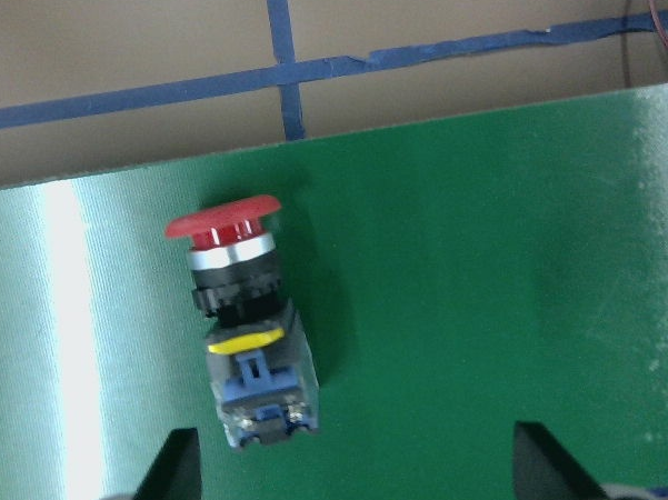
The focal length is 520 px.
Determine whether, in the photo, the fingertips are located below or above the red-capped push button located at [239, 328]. below
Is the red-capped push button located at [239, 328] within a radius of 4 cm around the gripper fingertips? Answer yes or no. no
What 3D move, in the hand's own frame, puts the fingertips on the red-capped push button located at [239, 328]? 3.7 cm to the left, 3.1 cm up, 1.3 cm forward
